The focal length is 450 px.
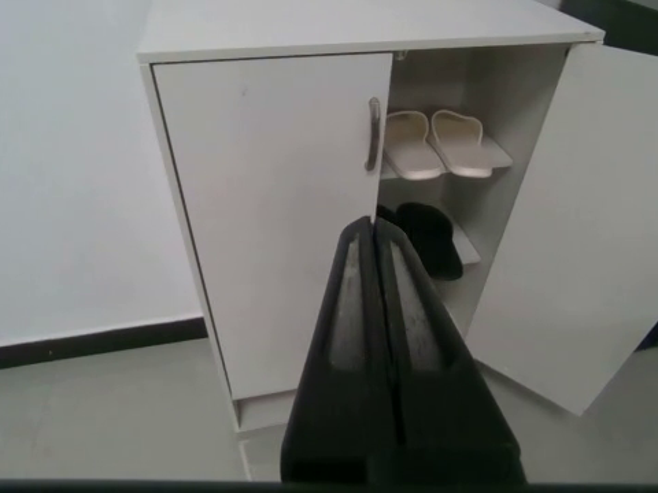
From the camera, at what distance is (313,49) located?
1.445 ft

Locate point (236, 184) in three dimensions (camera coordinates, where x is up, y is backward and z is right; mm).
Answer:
(72, -520, -107)

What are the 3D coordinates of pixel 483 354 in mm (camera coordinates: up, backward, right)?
(-211, -877, 302)

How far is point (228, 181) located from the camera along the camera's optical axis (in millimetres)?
516

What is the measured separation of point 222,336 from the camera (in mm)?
688

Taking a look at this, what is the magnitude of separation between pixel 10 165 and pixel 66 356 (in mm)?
491

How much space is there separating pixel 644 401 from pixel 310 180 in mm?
996

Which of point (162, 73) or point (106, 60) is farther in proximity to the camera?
point (106, 60)

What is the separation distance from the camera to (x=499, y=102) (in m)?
0.706

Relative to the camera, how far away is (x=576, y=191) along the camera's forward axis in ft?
1.999

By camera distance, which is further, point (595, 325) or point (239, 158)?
point (595, 325)

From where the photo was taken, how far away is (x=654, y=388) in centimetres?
104.8

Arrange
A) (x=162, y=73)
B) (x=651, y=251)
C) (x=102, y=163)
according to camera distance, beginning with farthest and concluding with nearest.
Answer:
(x=102, y=163) → (x=651, y=251) → (x=162, y=73)

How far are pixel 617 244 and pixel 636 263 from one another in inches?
1.44

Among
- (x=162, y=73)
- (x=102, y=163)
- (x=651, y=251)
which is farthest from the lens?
(x=102, y=163)

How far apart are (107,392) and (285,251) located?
64.7cm

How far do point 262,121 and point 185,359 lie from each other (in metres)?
0.738

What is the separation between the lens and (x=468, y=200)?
850mm

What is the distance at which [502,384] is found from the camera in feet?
3.371

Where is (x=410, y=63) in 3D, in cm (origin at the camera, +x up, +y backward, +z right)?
(31.1, -76.6, 13.8)

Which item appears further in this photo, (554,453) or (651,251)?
(554,453)

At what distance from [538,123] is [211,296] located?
507mm

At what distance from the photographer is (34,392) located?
3.213ft
